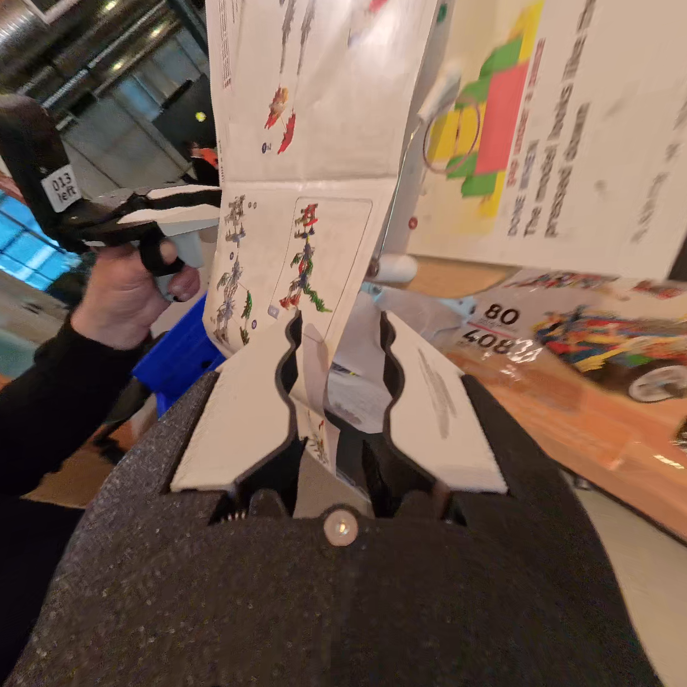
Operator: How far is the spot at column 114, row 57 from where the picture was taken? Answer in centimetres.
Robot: Maybe 454.1 centimetres.
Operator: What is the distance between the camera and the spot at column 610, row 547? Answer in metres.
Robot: The depth is 0.177 metres.
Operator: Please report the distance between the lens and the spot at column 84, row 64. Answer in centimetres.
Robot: 427.2 centimetres.
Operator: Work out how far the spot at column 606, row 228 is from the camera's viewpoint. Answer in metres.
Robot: The camera is 0.096 metres from the spot at column 606, row 228.
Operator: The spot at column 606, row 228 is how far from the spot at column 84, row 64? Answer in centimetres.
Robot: Approximately 704.9 centimetres.
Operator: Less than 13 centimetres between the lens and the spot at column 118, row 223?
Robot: no
